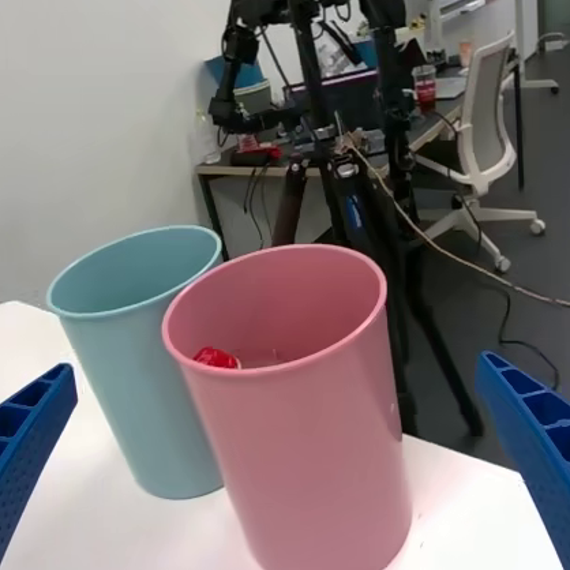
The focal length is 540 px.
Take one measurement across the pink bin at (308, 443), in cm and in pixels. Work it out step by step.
Physical span ~ 13.8 cm
Edges: (206, 429), (397, 408)
Span in pixels = sqrt((397 - 206)**2 + (429 - 408)**2) = 192 px
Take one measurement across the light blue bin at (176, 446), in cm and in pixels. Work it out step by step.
Physical span ~ 23.9 cm
Edges: (133, 236), (134, 475)
Span in pixels = sqrt((134 - 133)**2 + (475 - 236)**2) = 239 px
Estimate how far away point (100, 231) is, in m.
1.799
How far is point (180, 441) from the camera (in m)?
0.484
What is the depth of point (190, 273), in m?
0.569
